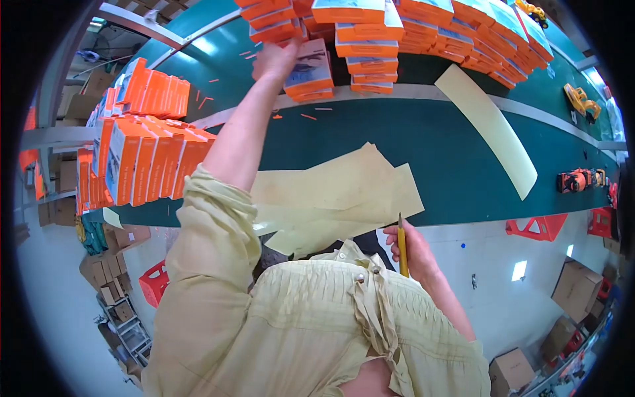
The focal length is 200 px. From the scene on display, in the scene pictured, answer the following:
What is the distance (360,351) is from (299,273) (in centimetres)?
11.5

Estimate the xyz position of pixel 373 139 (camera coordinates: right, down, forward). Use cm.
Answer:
(10.8, -15.2, 42.4)

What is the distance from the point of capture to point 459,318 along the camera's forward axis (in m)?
0.271

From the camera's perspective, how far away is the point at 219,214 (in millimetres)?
194

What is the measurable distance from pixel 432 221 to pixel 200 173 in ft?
1.516

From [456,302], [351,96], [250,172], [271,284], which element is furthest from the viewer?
[351,96]

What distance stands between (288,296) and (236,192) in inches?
5.09

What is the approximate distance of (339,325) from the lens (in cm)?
17.2

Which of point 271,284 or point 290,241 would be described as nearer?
point 271,284

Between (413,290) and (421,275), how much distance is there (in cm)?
13.0

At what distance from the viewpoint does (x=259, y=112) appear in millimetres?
244

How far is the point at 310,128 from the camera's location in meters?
0.443

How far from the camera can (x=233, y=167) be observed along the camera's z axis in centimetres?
21.6

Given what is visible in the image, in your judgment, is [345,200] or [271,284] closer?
[271,284]

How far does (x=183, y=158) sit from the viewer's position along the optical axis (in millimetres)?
310

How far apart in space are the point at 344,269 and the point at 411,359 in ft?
0.436

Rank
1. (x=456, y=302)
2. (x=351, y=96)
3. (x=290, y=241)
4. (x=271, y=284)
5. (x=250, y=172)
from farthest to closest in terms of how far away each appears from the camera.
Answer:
1. (x=290, y=241)
2. (x=351, y=96)
3. (x=456, y=302)
4. (x=250, y=172)
5. (x=271, y=284)

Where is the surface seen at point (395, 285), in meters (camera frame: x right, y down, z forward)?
(0.084, 0.093, 0.219)

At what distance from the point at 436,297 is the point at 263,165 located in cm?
48.2

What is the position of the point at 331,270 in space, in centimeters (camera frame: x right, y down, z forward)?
(0.8, 7.3, 23.1)

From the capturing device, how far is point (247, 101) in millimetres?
233

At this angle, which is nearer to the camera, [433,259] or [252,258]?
[252,258]

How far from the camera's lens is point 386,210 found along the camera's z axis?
1.448 feet
